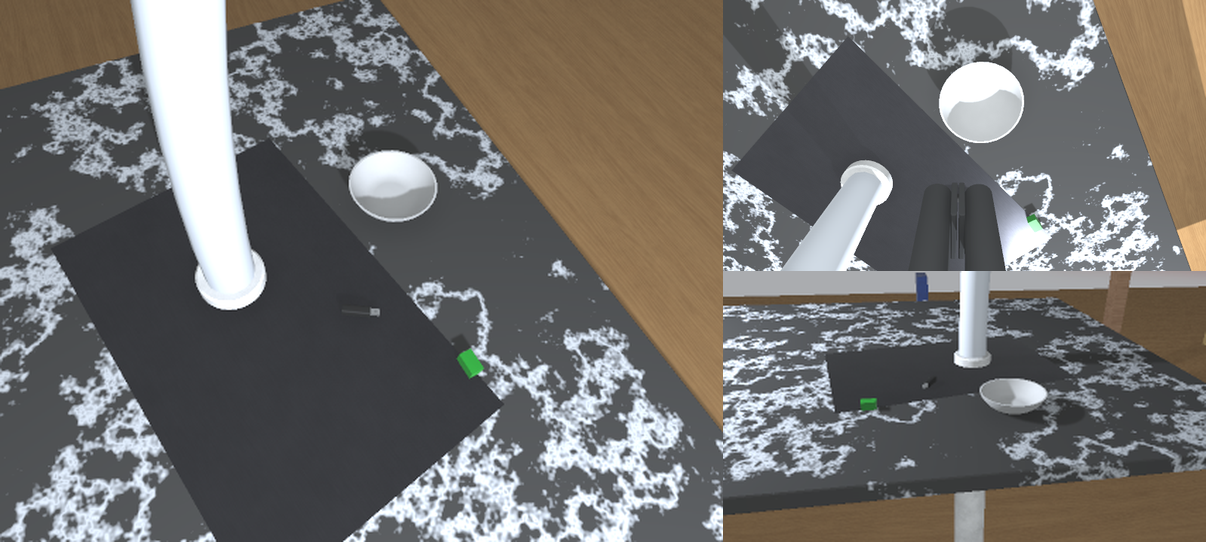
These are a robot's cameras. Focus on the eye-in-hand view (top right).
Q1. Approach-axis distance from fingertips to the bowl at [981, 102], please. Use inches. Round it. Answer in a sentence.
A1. To be level with the bowl at [981, 102], the gripper must still advance 13 inches.

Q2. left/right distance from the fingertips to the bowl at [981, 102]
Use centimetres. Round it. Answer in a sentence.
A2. The lateral offset of the bowl at [981, 102] from the gripper fingertips is 3 centimetres to the right.

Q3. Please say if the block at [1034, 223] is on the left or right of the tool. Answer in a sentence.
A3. For alignment with the block at [1034, 223], the direction of travel is right.

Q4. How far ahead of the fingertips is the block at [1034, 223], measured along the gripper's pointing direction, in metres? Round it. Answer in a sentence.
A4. The approach-axis offset between the TCP and the block at [1034, 223] is 0.30 metres.

